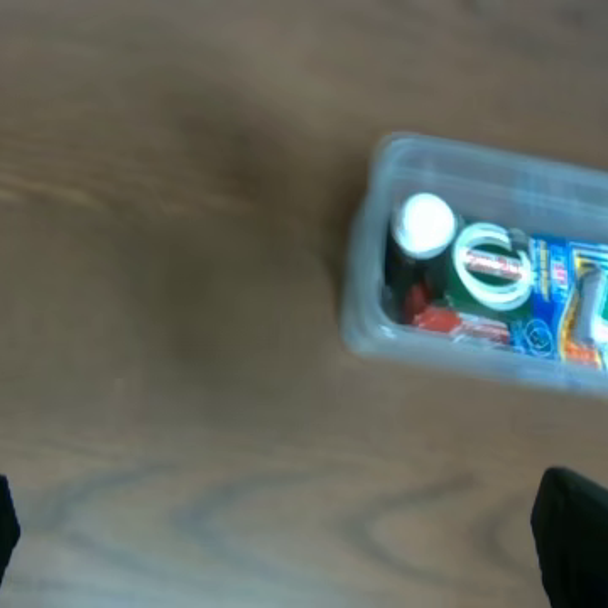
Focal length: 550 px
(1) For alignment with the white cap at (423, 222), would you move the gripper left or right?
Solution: right
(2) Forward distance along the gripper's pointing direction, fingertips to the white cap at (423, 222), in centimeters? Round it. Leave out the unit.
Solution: 23
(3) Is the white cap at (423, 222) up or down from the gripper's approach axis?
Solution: down
